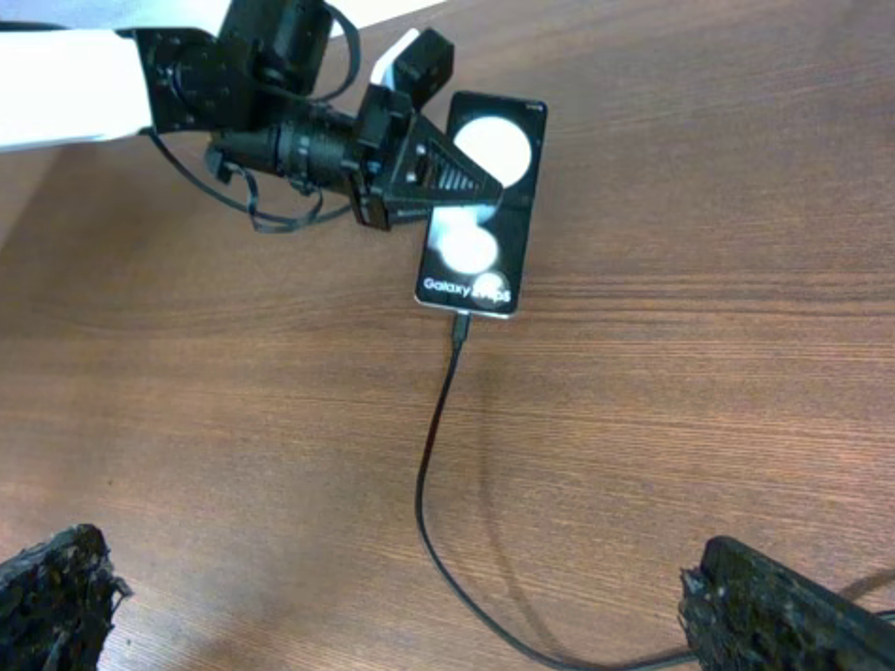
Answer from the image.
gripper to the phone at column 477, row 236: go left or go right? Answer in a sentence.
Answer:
Relative to my fingers, the phone at column 477, row 236 is on my right.
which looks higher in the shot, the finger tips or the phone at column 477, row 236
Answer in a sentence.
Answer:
The phone at column 477, row 236 is higher in the shot.
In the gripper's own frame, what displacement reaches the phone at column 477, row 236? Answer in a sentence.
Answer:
The hand-frame displacement from the fingertips to the phone at column 477, row 236 is 4.6 cm right, 4.1 cm down and 34.3 cm forward.
